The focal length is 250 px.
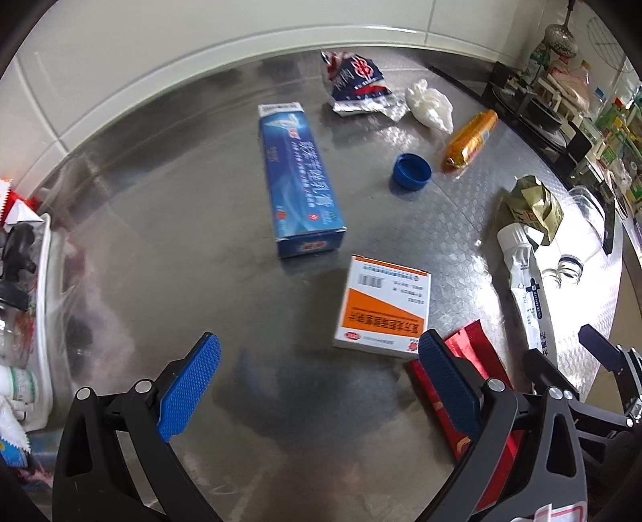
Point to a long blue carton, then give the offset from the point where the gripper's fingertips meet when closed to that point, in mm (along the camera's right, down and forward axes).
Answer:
(299, 177), offset (-13, -91, 22)

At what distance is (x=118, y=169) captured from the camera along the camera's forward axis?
20.1cm

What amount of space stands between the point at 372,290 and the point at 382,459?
0.339ft

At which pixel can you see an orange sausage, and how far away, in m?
(470, 139), 0.198 m

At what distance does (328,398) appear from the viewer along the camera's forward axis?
4.90 inches

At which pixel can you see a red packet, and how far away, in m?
(490, 356), 0.119 m

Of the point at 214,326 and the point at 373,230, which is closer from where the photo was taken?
the point at 214,326

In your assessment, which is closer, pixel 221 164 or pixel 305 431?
pixel 305 431

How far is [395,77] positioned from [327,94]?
0.145m

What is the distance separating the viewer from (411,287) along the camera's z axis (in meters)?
0.134

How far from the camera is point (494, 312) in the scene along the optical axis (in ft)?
0.476

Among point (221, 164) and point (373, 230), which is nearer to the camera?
point (373, 230)

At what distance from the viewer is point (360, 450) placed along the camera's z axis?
11.1 cm

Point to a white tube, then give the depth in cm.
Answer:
(530,287), 14.2 cm

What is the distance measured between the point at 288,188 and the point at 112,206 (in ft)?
0.636

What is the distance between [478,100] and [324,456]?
511mm

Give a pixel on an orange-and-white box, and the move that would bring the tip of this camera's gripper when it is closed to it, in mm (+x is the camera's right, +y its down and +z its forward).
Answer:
(383, 307), offset (35, -11, -2)

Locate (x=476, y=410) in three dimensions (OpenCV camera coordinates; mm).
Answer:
(50, 46, 56)

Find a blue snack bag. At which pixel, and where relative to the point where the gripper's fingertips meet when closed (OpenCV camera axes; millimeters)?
[357,82], offset (38, -212, 62)

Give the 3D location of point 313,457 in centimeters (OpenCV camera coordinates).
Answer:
(-0.3, 11.1, 10.9)

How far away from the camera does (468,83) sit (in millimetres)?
341

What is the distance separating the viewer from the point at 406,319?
0.126 meters

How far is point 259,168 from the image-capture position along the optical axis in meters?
0.194
